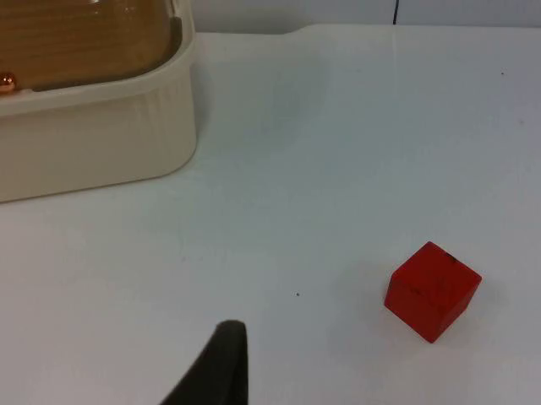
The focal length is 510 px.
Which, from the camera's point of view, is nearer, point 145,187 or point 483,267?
point 483,267

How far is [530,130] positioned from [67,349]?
0.523 metres

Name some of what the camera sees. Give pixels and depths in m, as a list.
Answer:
- red block (431, 291): 0.393 m

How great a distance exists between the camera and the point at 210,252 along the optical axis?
48.4 centimetres

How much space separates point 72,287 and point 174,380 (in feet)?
0.444

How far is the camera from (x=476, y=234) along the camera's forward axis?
1.596 feet

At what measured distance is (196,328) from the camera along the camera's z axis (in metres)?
0.433

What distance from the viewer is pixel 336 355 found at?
412 mm

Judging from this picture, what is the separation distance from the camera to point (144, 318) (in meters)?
0.441

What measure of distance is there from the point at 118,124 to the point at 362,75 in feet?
1.093

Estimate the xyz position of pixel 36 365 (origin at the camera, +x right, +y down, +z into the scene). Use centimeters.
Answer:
(-18.7, 12.0, 41.7)

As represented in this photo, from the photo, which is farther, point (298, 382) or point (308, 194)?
point (308, 194)

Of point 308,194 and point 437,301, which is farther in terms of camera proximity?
point 308,194

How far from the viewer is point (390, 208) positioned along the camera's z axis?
0.511 metres

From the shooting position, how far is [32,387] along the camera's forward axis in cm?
40.5

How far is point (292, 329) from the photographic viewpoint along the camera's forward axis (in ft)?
1.406

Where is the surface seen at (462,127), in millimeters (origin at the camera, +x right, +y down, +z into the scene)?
(218, -101, 587)

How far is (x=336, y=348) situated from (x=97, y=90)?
29.1cm
